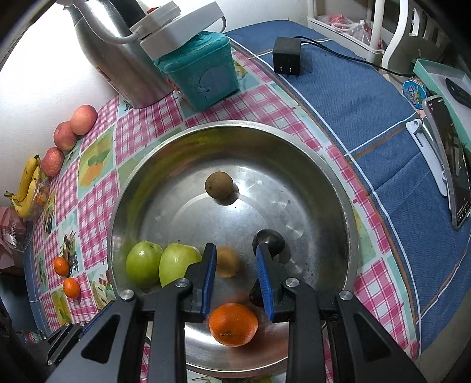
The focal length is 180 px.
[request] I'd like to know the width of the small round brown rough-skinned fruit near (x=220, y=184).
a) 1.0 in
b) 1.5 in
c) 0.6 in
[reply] a)
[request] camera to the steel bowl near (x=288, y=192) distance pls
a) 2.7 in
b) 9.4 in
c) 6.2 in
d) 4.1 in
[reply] c)
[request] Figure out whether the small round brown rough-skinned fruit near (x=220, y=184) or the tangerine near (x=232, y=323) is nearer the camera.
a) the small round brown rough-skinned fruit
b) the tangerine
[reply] b)
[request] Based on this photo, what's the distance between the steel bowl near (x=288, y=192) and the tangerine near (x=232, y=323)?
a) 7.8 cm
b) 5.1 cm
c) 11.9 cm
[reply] c)
